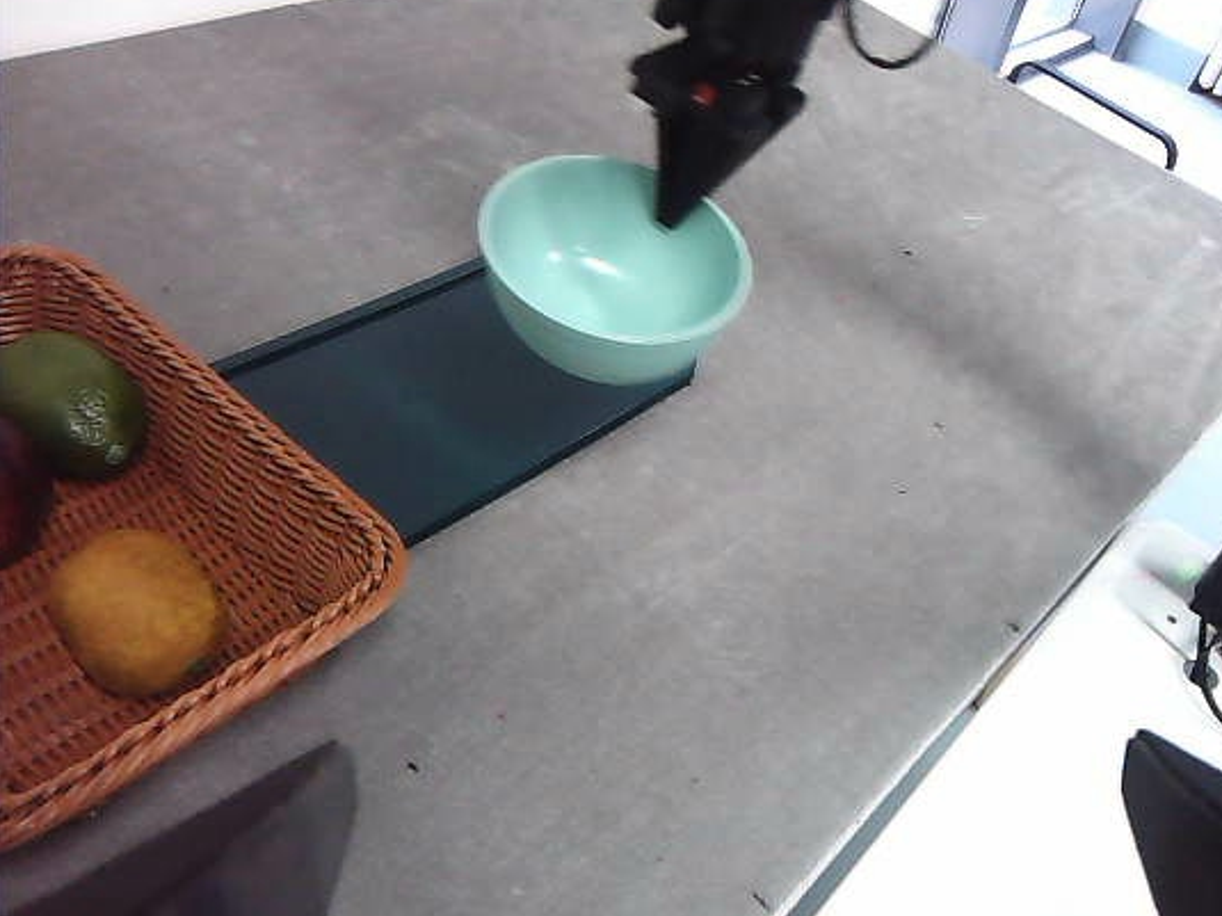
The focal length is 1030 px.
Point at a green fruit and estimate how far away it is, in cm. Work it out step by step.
Pixel: (69, 403)
Edge pixels: (14, 343), (132, 461)
Size in the image = sqrt((132 - 14)^2 + (461 - 343)^2) = 167 px
Real size ≈ 7.4 cm
Distance = focal length * real size / size in the image = 1030 * 7.4 / 167 = 45.6 cm
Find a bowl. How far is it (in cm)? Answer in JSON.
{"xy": [615, 266], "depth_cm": 61.5}
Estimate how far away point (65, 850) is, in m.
0.394
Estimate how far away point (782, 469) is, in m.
0.618
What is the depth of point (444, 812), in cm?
43.5
